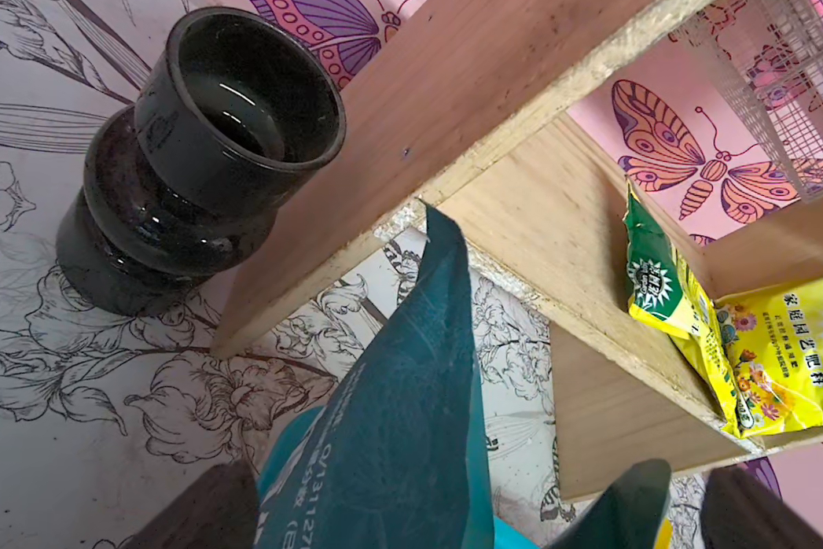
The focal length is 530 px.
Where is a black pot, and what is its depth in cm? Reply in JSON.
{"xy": [194, 134], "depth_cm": 23.0}
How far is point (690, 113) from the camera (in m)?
0.641
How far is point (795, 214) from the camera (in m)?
0.507
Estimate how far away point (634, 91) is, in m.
0.611
